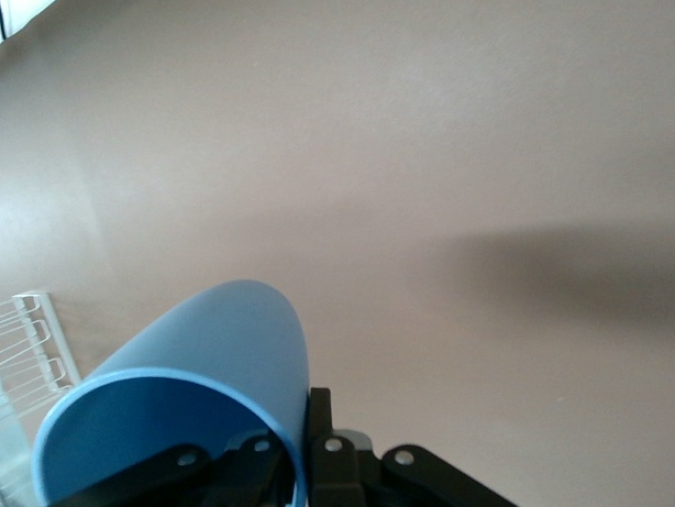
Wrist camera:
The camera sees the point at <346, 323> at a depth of 44.7 cm.
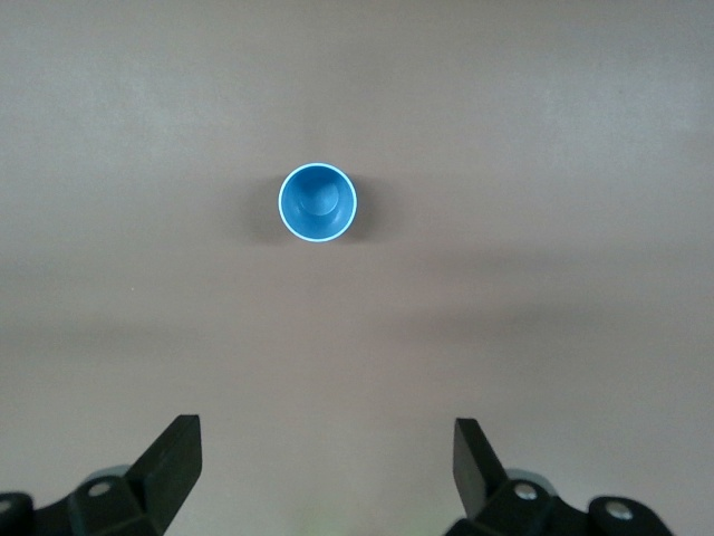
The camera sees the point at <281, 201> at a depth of 44.4 cm.
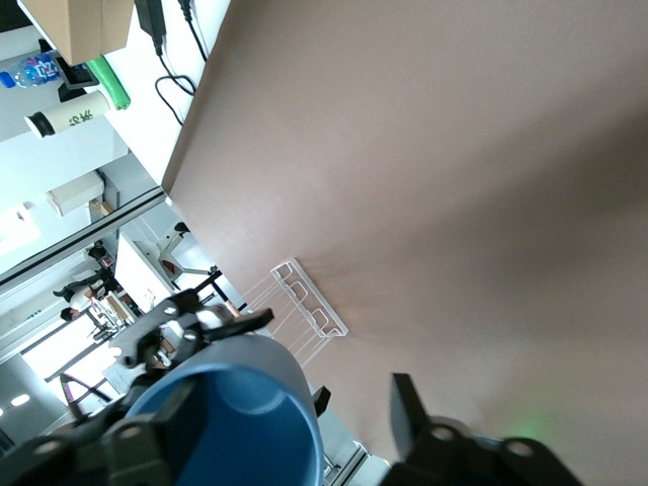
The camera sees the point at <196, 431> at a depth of 14.1 cm.
